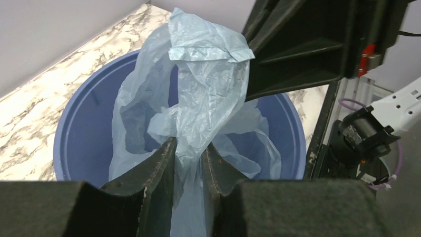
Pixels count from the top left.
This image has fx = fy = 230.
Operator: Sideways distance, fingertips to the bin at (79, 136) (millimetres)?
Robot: left by 119 mm
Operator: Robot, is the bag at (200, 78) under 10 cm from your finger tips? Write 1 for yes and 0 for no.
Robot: 1
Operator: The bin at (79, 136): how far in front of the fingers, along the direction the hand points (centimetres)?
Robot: 5.5 cm
